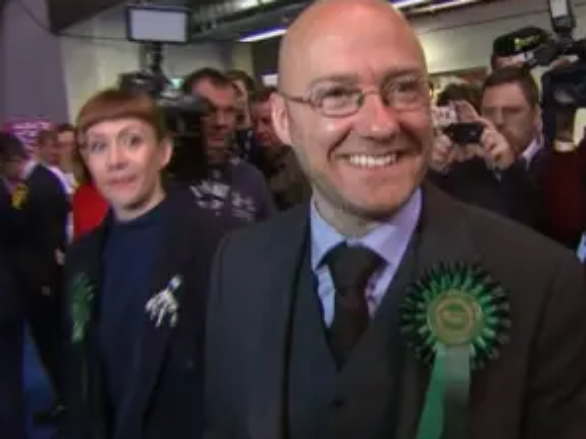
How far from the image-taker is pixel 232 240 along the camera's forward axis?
1.08 metres

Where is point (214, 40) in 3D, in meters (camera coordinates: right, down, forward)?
(-1.38, -3.23, 12.38)

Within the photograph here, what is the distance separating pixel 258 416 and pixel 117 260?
2.88 feet

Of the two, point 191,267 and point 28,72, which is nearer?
point 191,267

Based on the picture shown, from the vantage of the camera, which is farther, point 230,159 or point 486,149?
point 230,159

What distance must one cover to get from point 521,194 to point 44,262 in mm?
2466

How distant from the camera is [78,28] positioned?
9.57m

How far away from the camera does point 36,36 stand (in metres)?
9.22

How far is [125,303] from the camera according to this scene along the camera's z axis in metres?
1.61

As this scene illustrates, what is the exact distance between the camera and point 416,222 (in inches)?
36.6

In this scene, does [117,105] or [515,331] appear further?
[117,105]

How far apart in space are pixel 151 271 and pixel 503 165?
0.99m

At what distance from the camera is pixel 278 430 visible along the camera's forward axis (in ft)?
2.87

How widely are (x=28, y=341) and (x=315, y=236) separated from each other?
17.7 ft

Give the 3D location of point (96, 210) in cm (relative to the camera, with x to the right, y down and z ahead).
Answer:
(-81, -4, 290)

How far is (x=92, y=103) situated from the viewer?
1.77 m

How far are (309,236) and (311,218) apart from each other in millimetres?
35

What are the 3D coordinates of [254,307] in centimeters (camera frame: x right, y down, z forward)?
(-5, 12, 95)

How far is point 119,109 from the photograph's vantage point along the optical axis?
1.75 metres

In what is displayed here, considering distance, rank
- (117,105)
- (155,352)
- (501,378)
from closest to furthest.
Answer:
(501,378)
(155,352)
(117,105)

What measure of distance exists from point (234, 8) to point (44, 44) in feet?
9.46

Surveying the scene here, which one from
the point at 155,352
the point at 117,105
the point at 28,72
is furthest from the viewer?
the point at 28,72

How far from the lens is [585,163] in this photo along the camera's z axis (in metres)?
1.77
